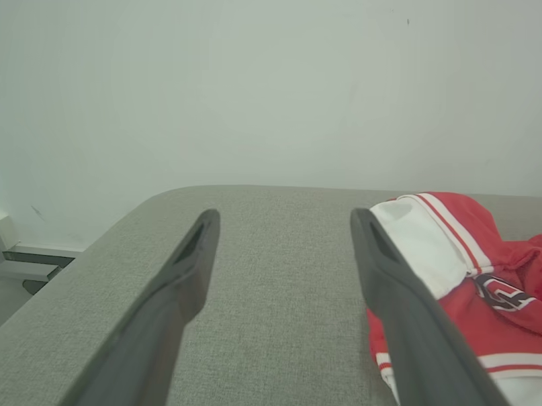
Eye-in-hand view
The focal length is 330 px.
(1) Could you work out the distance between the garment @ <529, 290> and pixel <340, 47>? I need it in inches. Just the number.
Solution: 19.4
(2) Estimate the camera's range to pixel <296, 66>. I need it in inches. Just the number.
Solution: 23.8
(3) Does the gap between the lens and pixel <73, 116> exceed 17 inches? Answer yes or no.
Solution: yes
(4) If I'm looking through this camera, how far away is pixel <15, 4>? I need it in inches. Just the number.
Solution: 25.2
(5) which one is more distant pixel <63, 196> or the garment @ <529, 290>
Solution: pixel <63, 196>
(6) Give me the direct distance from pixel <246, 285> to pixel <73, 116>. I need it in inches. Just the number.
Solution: 24.9
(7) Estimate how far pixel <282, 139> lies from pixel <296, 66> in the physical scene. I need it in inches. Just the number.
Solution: 5.5
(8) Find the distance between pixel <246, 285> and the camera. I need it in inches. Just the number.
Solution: 12.1
